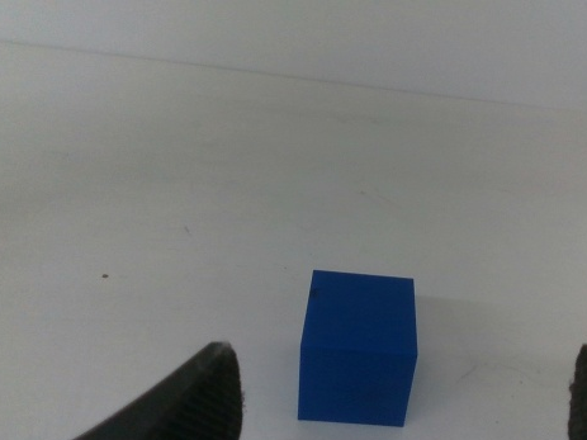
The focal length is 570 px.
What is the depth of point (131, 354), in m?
0.289
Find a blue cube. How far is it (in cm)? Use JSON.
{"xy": [358, 344], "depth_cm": 24.0}
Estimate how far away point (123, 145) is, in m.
0.464
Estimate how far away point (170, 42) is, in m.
0.608
